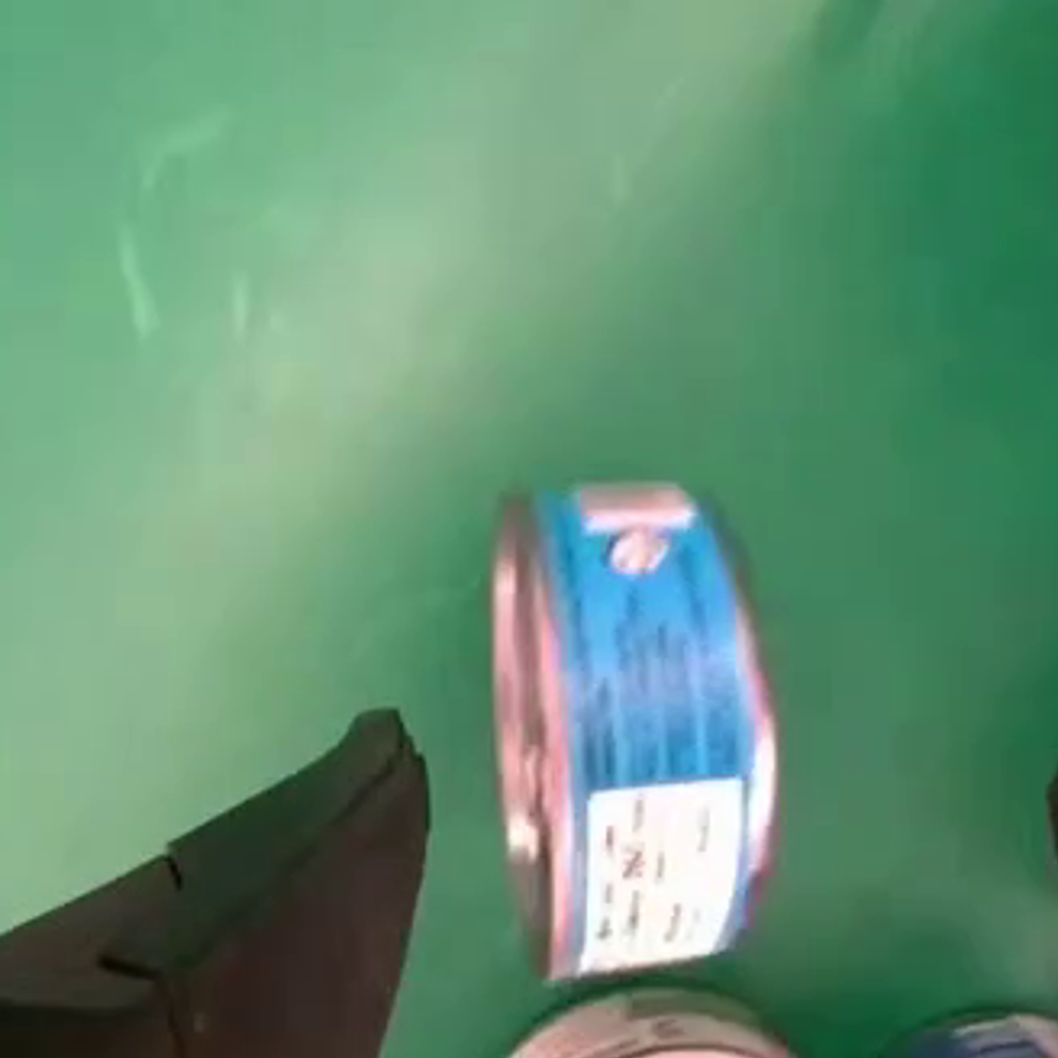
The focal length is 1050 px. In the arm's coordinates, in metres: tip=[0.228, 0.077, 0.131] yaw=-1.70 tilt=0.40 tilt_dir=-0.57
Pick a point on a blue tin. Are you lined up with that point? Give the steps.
Blue tin: at (633, 727)
Going straight down, the gripper lands at: (669, 730)
Error right in the picture ≈ -0.005 m
Error up in the picture ≈ 0.001 m
Picture right, in the arm's axes = (cos(yaw), sin(yaw)) = (cos(-1.70), sin(-1.70)) = (-0.129, -0.992)
Picture up, in the arm's axes = (-sin(yaw), cos(yaw)) = (0.992, -0.129)
Move = error right × picture right + error up × picture up = -0.005 × (-0.129, -0.992) + 0.001 × (0.992, -0.129) = (0.002, 0.005) m
Goal = tip + move = (0.228, 0.077) + (0.002, 0.005) = (0.230, 0.082) m
Distance to move = √(0.002² + 0.005²) = 0.005 m
Lined up (within 0.02 m)? 0.005 < 0.02, so yes
